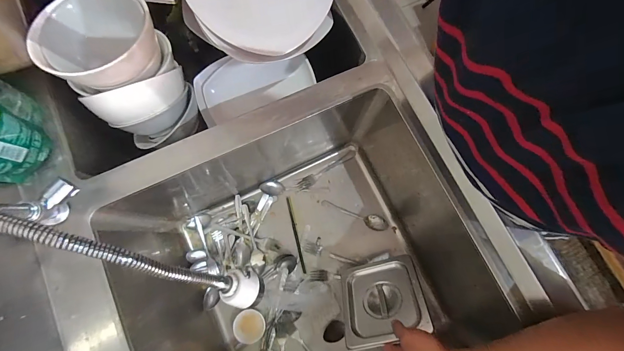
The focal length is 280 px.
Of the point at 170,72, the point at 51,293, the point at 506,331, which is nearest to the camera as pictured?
the point at 51,293

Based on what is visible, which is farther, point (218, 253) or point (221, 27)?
point (218, 253)

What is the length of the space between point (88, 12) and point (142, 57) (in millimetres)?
140

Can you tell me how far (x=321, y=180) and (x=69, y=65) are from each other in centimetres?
53.0

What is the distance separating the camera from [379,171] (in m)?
0.664

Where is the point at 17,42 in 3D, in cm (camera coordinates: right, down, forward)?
(-42.1, -19.1, 40.0)

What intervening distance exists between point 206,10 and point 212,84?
0.139m

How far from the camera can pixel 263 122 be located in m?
0.447

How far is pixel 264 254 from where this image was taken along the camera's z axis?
0.692m

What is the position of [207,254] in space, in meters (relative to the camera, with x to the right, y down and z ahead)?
(-0.255, 0.194, 0.684)

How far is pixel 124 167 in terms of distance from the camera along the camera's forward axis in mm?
425

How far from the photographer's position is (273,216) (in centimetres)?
71.1

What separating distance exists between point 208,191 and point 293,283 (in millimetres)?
301

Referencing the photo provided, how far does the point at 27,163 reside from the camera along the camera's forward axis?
0.399 meters

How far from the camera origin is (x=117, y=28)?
0.471 metres

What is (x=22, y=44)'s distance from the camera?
405 millimetres

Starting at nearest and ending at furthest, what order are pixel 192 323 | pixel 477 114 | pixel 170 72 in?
pixel 477 114, pixel 170 72, pixel 192 323

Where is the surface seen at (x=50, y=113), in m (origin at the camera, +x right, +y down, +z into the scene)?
(-0.423, -0.100, 0.451)

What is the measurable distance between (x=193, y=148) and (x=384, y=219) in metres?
0.475

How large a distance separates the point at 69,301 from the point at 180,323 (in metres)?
0.306

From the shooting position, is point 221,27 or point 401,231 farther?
point 401,231

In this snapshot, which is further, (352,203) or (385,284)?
(352,203)

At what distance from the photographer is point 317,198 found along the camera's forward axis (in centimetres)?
72.2
